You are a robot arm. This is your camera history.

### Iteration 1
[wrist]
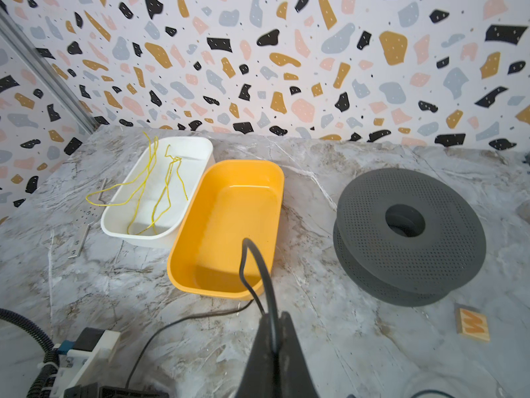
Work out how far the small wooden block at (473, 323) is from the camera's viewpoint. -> about 28.3 centimetres
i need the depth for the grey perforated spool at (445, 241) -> about 29.8 centimetres
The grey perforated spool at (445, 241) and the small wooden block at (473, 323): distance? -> about 10.3 centimetres
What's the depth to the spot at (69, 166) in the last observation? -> about 64.3 centimetres

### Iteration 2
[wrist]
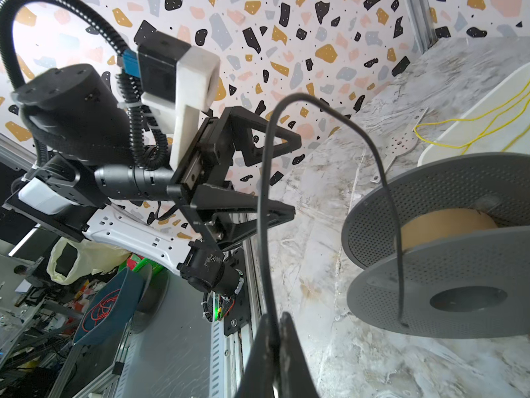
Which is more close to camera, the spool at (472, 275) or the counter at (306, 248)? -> the spool
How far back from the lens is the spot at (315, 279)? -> about 41.5 centimetres

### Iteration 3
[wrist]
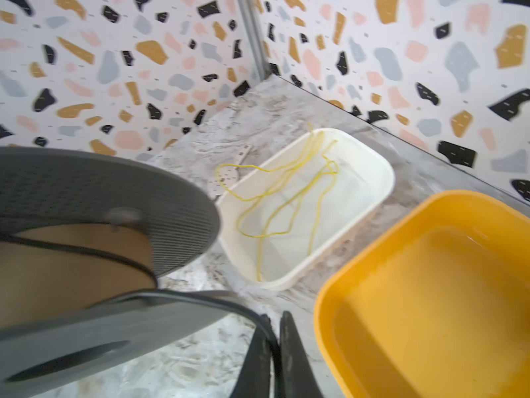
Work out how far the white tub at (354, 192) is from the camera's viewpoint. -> about 35.3 centimetres
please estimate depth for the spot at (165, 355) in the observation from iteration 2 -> about 58.2 centimetres

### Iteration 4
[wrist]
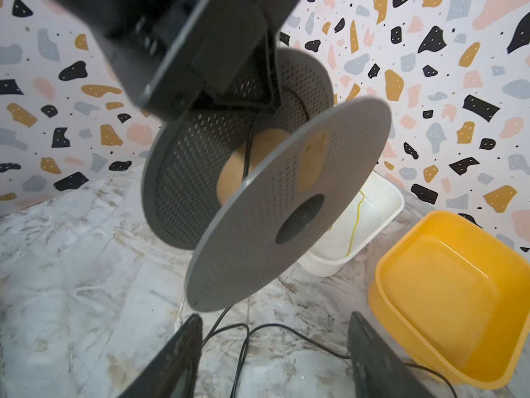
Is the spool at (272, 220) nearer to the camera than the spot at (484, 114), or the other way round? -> the spool at (272, 220)
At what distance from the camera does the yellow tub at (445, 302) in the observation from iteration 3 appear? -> about 24.8 centimetres
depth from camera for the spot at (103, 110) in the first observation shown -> about 71.5 centimetres
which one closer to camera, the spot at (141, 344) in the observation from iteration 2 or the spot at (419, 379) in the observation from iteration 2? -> the spot at (419, 379) in the observation from iteration 2
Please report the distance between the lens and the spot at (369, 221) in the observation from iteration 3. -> about 32.6 centimetres
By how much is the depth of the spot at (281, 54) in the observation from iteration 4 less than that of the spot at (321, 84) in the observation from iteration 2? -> 51.2 centimetres
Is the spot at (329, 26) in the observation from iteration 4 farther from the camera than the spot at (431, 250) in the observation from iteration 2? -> yes
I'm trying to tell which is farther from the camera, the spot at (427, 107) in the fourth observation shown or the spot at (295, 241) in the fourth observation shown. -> the spot at (427, 107) in the fourth observation shown
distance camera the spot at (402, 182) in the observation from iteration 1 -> about 36.4 centimetres
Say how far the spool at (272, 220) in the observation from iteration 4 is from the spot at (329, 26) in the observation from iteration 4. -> about 57.0 centimetres
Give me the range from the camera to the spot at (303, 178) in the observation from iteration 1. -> about 48.6 centimetres
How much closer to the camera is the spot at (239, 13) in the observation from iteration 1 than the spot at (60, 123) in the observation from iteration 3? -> 8.3 centimetres
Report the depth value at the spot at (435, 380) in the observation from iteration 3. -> about 21.9 centimetres
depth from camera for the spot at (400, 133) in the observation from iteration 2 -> about 47.1 centimetres
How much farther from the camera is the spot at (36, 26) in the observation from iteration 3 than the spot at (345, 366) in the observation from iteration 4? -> 12.7 centimetres
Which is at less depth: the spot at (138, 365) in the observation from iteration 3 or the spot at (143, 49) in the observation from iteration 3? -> the spot at (138, 365) in the observation from iteration 3
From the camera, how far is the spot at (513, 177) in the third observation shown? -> about 29.6 centimetres
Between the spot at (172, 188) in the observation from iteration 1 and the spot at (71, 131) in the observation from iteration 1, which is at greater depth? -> the spot at (71, 131) in the observation from iteration 1
